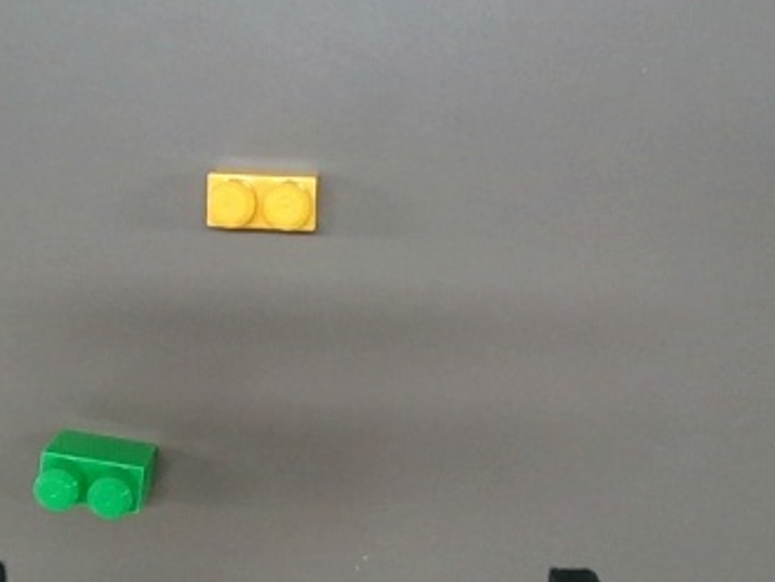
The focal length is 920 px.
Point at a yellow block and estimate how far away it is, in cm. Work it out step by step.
Pixel: (246, 201)
Edge pixels: (208, 200), (314, 204)
Size in the image = √((314 - 208)² + (204 - 200)²) = 106 px
True size ≈ 6.1 cm
Distance from the camera = focal length · true size / size in the image = 920 · 6.1 / 106 = 52.9 cm
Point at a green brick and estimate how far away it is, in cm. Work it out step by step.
Pixel: (104, 472)
Edge pixels: (41, 467), (148, 484)
Size in the image = √((148 - 41)² + (484 - 467)²) = 108 px
True size ≈ 6.2 cm
Distance from the camera = focal length · true size / size in the image = 920 · 6.2 / 108 = 52.8 cm
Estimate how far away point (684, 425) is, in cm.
58.5
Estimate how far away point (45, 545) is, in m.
0.598
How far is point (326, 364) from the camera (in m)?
0.575
